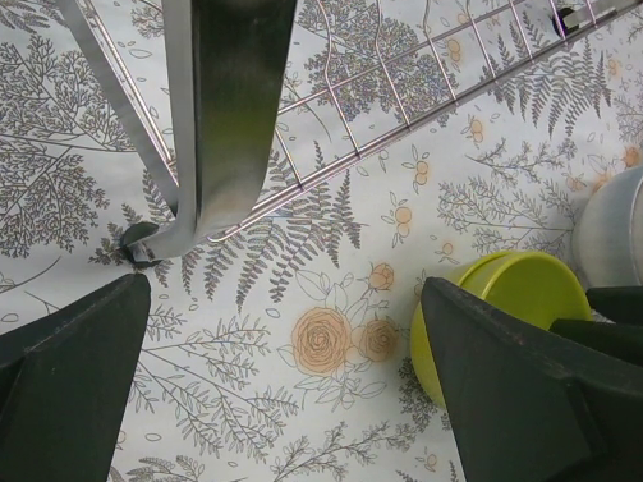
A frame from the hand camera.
What's the straight distance from the surface at (72, 253) over to the surface at (136, 28), in cm? Digits only.
Answer:
12.3
What margin of depth does the surface at (175, 290) have over the surface at (564, 449), in cm? Digits only.
Answer:
18.4
Depth reading at the surface at (488, 178), in cm? Digits only.
Answer:
37.1
Looking at this photo, what's the depth of the surface at (72, 253), in cm? Digits only.
Answer:
23.8
Guess how far the surface at (136, 28) is from the lens. Answer in cm. Digits only.
Answer:
25.6
Quick sanity check: the surface at (559, 348) more than 5 cm out from the camera? Write 1 for yes and 0 for no.
Answer:
1
Where along the depth axis is the surface at (261, 293), counting from the camera, in cm? Digits only.
Answer:
28.4
